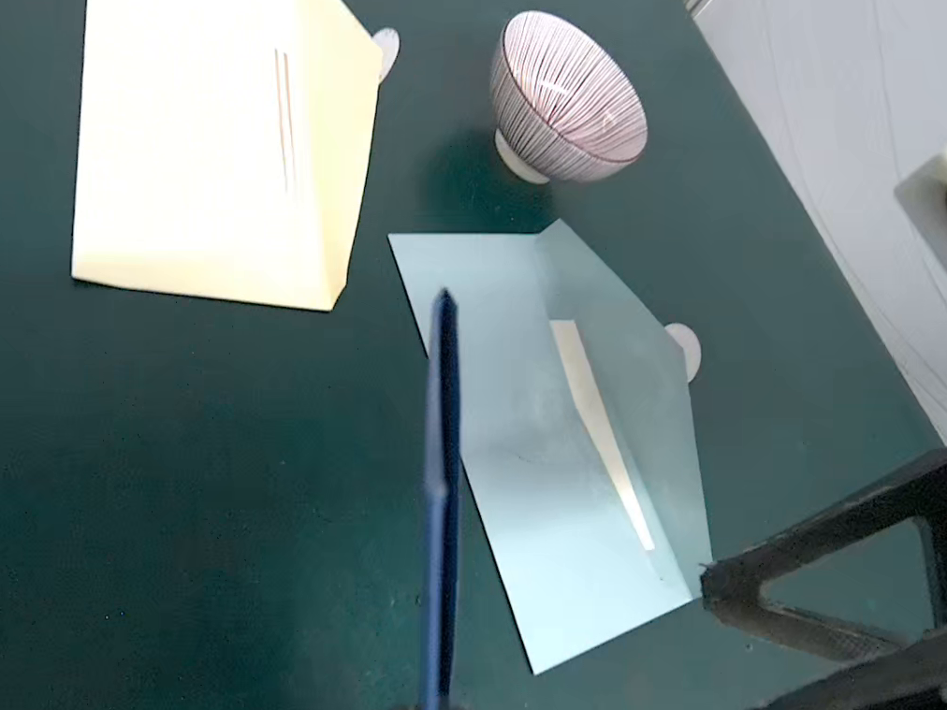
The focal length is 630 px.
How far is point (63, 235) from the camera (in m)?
0.299
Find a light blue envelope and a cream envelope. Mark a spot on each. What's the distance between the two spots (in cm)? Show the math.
Light blue envelope: at (596, 522), depth: about 37.9 cm
Cream envelope: at (228, 58), depth: about 38.4 cm
Gap across the image: about 34.6 cm
Depth gap = 38.4 - 37.9 = 0.5 cm
Total distance = sqrt(gap across the image^2 + depth gap^2) = sqrt(34.6^2 + 0.5^2) = 34.6 cm
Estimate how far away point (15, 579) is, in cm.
24.9
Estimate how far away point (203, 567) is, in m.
0.280
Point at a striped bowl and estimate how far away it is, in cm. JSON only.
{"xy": [577, 101], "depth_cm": 51.3}
